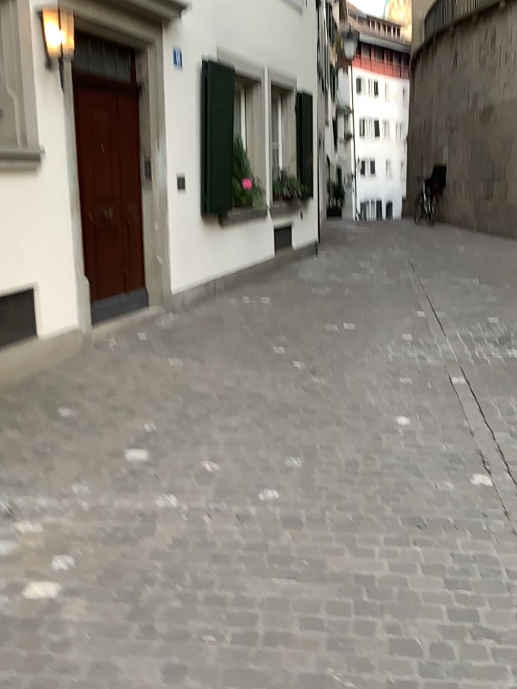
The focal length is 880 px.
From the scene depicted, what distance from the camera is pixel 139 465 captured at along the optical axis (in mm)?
4269

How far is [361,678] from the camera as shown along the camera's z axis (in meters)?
2.54

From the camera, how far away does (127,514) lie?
3.69 m

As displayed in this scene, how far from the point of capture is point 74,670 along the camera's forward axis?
2.59 metres

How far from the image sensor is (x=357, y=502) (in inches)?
151

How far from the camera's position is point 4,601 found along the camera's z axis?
2977mm

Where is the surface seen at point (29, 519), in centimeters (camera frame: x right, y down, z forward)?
(-95, 72, 365)

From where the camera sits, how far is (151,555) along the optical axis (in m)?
3.32

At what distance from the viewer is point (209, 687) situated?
8.25ft

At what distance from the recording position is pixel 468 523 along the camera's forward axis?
11.9 ft
